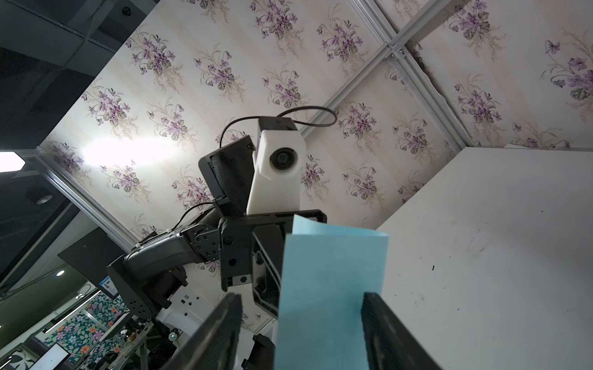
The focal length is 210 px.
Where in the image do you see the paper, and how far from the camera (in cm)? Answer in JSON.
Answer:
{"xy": [330, 283], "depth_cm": 8.6}

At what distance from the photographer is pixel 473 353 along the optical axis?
12.11 inches

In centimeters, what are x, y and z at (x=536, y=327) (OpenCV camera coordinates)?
(31.6, 17.6, 28.0)

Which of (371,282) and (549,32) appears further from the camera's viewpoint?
(549,32)

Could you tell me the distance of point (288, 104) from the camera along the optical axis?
2.247ft

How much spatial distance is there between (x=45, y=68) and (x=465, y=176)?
333.8 cm

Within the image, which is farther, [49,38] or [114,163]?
[49,38]

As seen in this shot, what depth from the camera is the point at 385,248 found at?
0.088 m

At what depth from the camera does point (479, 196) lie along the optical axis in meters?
0.501

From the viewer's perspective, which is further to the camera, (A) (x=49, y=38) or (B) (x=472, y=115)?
(A) (x=49, y=38)

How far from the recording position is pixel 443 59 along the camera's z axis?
57.2 centimetres

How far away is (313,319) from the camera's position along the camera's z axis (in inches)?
3.39

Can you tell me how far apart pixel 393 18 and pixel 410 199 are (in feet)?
1.652

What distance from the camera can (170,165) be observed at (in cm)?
70.7

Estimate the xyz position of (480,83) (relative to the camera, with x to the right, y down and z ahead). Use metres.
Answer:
(0.464, -0.240, 0.531)

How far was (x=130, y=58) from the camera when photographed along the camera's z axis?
64.2cm

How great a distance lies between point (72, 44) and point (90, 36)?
0.555 ft

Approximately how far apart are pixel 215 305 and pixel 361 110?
83.8 centimetres
